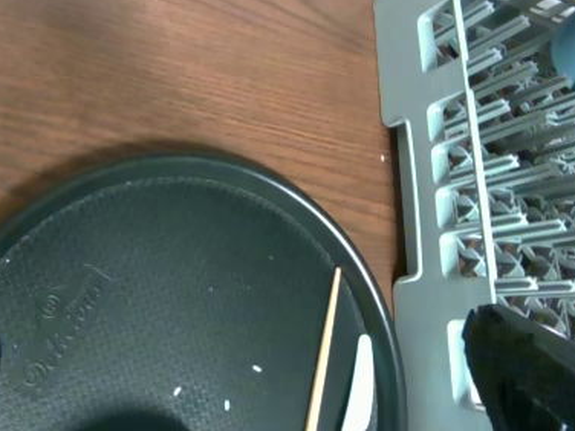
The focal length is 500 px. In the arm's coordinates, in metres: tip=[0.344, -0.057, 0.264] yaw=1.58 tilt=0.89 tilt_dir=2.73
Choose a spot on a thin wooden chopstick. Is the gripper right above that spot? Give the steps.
Thin wooden chopstick: at (338, 275)
Spot straight below the gripper: (48, 326)
Offset right in the picture ≈ 0.230 m
Offset up in the picture ≈ 0.044 m
Picture right, in the arm's axes = (cos(yaw), sin(yaw)) = (cos(1.58), sin(1.58)) = (-0.009, 1.000)
Picture up, in the arm's axes = (-sin(yaw), cos(yaw)) = (-1.000, -0.009)
Move = offset right × picture right + offset up × picture up = 0.230 × (-0.009, 1.000) + 0.044 × (-1.000, -0.009) = (-0.046, 0.230) m
New position = tip + move = (0.344, -0.057) + (-0.046, 0.230) = (0.298, 0.173) m
Distance to move = √((-0.046)² + 0.230²) = 0.235 m
Lined up (within 0.02 m)? 0.235 ≥ 0.02, so no
